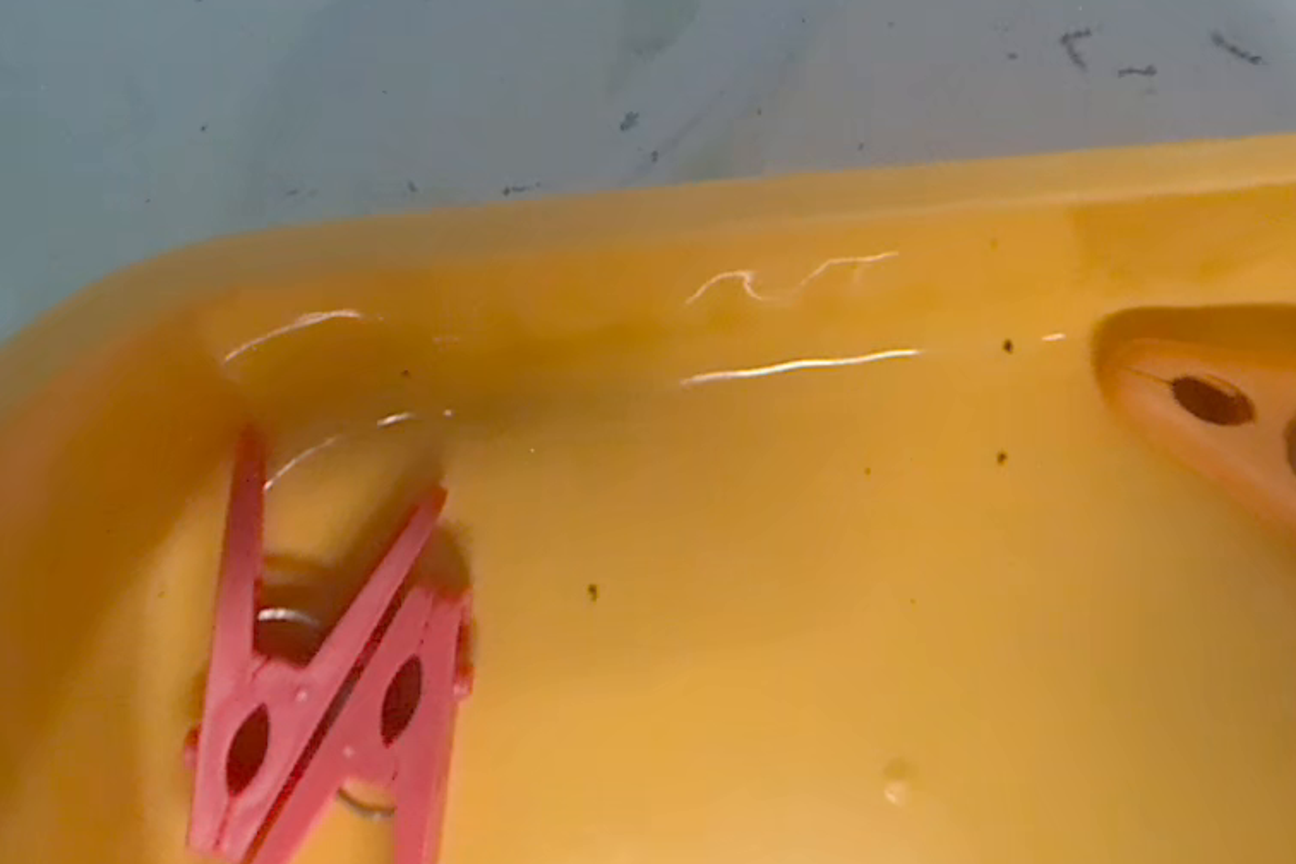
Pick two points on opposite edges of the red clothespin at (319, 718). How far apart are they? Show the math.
True span ≈ 3.5 cm
Opposite edges: (205, 702), (449, 738)
Span in pixels = √((449 - 205)² + (738 - 702)²) = 247 px
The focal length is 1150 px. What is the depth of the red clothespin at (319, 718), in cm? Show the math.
Distance = focal length · true span / span in pixels = 1150 · 3.5 / 247 = 16.3 cm
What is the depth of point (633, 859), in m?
0.179
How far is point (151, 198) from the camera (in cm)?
18.0
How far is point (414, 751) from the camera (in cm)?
16.7
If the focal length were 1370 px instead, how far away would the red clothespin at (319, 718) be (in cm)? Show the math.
Distance = focal length · true span / span in pixels = 1370 · 3.5 / 247 = 19.4 cm
